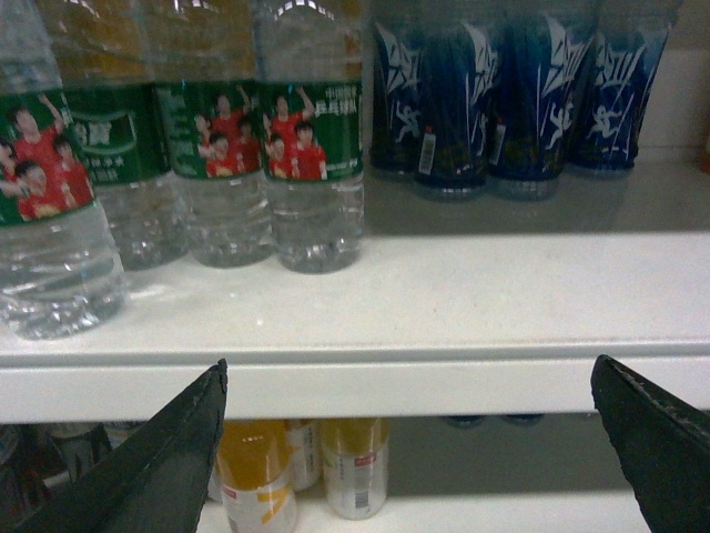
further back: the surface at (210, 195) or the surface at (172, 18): The surface at (210, 195)
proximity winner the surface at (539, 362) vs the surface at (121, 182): The surface at (539, 362)
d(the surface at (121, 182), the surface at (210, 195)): 52 mm
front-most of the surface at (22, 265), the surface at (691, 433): The surface at (691, 433)
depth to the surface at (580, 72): 439 mm
